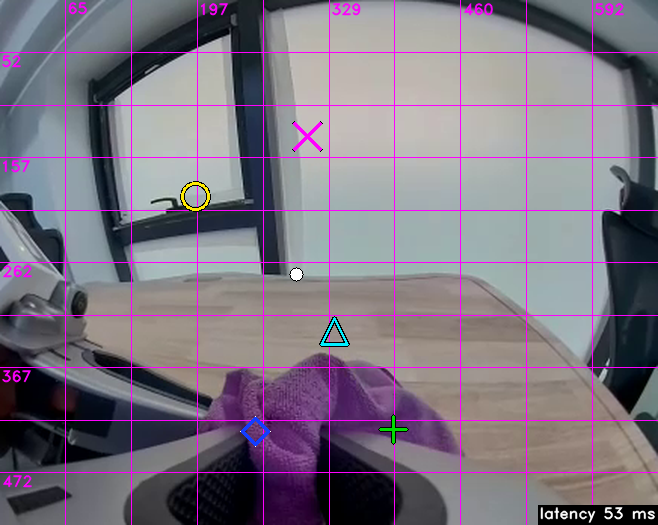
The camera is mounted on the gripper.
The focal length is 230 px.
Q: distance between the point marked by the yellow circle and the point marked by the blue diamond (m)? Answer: 1.040 meters
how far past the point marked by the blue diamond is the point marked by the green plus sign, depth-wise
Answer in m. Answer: 0.022 meters
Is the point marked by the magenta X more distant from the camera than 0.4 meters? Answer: yes
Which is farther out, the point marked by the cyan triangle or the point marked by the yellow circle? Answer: the point marked by the yellow circle
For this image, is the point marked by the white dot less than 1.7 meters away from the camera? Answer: yes
